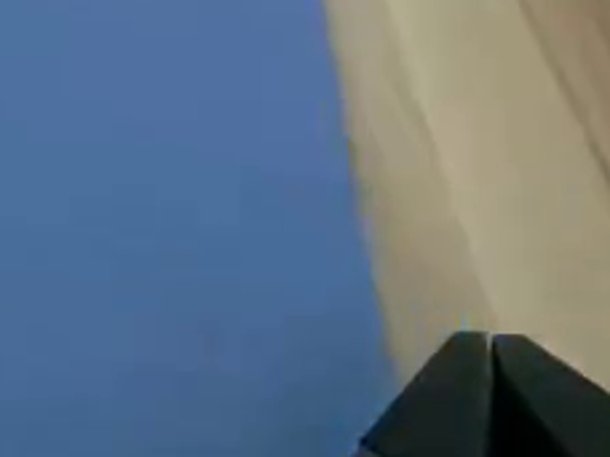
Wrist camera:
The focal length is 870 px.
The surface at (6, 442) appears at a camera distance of 112 millimeters.
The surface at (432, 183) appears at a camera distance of 127 millimeters.
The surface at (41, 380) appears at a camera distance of 115 millimeters.
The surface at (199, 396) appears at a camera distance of 113 millimeters.
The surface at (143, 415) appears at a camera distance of 112 millimeters.
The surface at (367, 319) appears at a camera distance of 118 millimeters.
